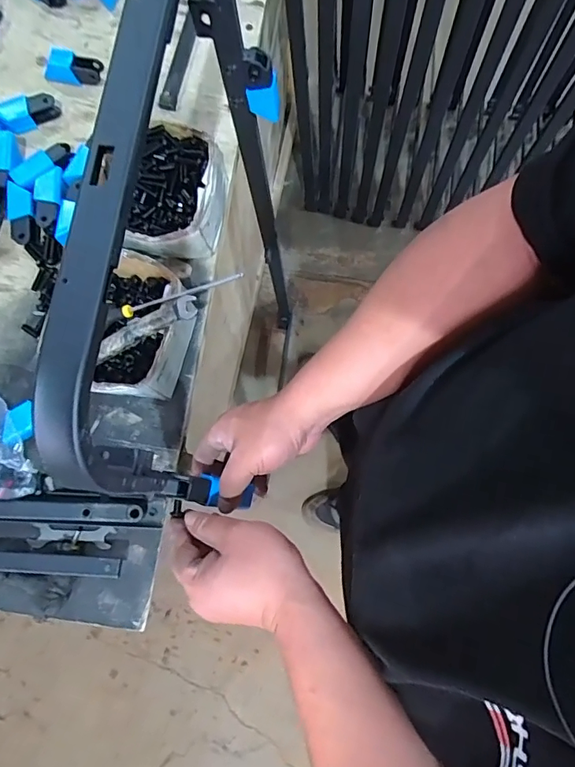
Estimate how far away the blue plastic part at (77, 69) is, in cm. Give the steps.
Opposite edges: (45, 61), (102, 72)
Physical size across the line of sight: about 8.5 cm
Size in pixels = sqrt((102 - 45)^2 + (72 - 61)^2) = 58 px
Focal length: about 470 px
Distance = focal length * physical size / size in pixels = 470 * 8.5 / 58 = 68.9 cm
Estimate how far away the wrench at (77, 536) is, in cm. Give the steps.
Opposite edges: (26, 540), (111, 544)
Physical size across the line of sight: about 10.0 cm
Size in pixels = sqrt((111 - 26)^2 + (544 - 540)^2) = 85 px
Distance = focal length * physical size / size in pixels = 470 * 10.0 / 85 = 55.3 cm
